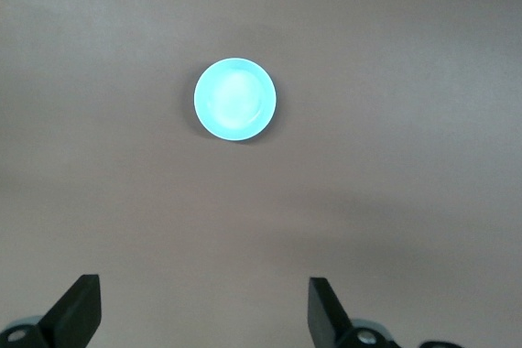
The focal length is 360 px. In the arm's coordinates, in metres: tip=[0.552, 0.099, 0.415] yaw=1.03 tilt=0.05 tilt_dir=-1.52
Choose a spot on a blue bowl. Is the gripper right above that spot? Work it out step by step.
Blue bowl: pixel (235, 99)
Where the gripper would land: (231, 155)
Offset right in the image ~ 0.008 m
Offset up in the image ~ 0.090 m
Image right, in the arm's axes = (cos(yaw), sin(yaw)) = (cos(1.03), sin(1.03)) = (0.515, 0.857)
Image up, in the arm's axes = (-sin(yaw), cos(yaw)) = (-0.857, 0.515)
Move = offset right * image right + offset up * image up = 0.008 * (0.515, 0.857) + 0.090 * (-0.857, 0.515) = (-0.073, 0.053) m
Target = tip + move = (0.552, 0.099) + (-0.073, 0.053) = (0.479, 0.152) m
Length of the move = sqrt((-0.073)**2 + 0.053**2) = 0.090 m
Lined up (within 0.02 m)? 0.090 >= 0.02, so no
